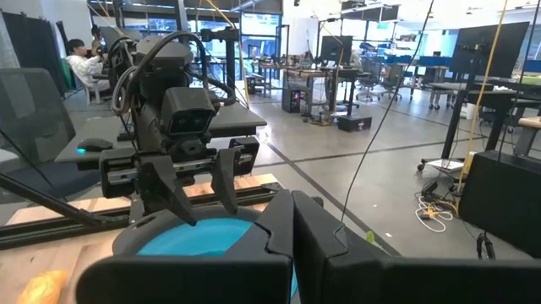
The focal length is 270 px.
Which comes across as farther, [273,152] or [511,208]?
[273,152]

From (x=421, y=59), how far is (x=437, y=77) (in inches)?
18.14

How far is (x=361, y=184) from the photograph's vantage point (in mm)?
2784

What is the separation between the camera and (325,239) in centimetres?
6.6

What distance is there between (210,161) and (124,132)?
37.37 inches

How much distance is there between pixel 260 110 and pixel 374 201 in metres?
3.55

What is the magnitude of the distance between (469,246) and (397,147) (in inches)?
81.52

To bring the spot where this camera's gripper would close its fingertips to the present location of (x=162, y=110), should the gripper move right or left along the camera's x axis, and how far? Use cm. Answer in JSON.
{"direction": "left", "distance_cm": 12.7}

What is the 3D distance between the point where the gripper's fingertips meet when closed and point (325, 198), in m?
2.50

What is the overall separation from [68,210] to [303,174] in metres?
2.50

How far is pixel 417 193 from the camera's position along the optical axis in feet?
8.62

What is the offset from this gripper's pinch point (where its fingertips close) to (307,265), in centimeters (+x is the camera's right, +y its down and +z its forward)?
(0.0, 1.2, -3.5)

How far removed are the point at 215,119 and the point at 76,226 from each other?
643mm

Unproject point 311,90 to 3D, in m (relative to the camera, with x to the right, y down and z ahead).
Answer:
(0.803, -1.165, 5.091)

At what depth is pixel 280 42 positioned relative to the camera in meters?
5.58

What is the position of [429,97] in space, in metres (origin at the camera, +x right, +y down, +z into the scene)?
(3.820, -1.321, 6.424)

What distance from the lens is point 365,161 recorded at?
3331mm

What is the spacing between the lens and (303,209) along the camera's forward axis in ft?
0.28

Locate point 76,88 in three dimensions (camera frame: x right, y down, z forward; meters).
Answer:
(-3.731, -1.268, 5.273)

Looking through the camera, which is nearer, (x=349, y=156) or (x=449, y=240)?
(x=449, y=240)

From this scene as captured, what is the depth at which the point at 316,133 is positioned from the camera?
14.171ft

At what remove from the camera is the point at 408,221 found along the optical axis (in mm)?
2201

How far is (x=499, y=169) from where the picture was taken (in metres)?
1.91

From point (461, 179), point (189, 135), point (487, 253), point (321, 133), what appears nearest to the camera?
point (189, 135)

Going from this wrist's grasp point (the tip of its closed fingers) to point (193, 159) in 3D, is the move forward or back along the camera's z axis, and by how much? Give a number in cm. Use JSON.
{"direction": "forward", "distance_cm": 21.9}

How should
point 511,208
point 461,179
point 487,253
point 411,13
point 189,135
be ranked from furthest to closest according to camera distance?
point 411,13
point 461,179
point 511,208
point 487,253
point 189,135

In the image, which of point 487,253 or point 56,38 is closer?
point 487,253
